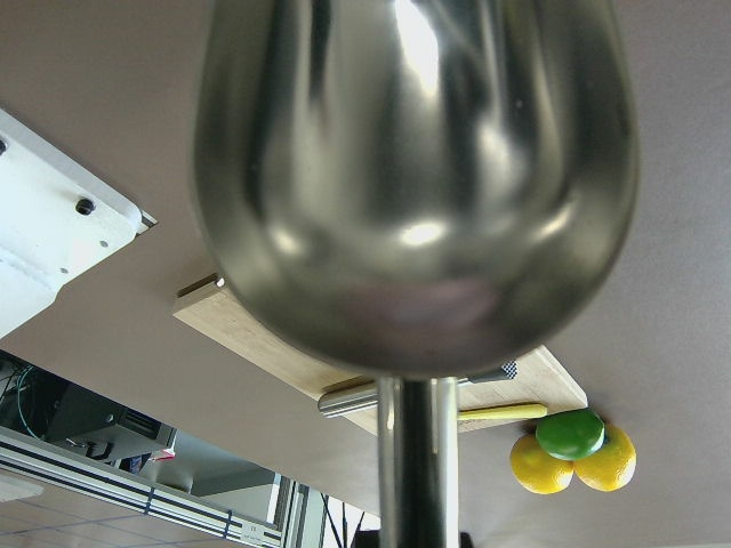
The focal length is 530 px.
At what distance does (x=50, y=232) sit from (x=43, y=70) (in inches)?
5.04

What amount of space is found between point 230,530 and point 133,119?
125.1cm

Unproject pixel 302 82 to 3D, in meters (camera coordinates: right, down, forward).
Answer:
(-0.012, -0.036, 0.101)

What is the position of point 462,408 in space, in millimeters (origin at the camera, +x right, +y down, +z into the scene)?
(97, 138, 538)

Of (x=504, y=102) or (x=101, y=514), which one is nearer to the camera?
(x=504, y=102)

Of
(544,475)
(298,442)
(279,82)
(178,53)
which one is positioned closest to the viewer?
(279,82)

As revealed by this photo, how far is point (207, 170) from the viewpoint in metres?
0.11

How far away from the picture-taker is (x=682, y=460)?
64.2 cm

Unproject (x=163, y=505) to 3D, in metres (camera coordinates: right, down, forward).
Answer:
(-0.462, 0.531, 1.202)

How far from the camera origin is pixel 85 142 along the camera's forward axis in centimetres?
33.0

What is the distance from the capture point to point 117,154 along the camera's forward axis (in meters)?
0.34

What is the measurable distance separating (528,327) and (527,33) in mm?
62

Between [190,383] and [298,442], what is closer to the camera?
[190,383]

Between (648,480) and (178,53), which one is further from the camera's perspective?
(648,480)

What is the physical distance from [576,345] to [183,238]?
33.9 centimetres

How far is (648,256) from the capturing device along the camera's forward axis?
368 millimetres

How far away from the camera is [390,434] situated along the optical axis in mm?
112

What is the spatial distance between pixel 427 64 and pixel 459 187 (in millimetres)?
25

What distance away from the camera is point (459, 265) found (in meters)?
0.10

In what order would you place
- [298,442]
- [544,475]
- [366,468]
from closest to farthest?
[544,475] → [298,442] → [366,468]

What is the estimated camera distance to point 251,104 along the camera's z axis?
10.2 centimetres

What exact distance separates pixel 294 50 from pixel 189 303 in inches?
14.27

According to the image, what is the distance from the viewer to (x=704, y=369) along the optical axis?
477 mm
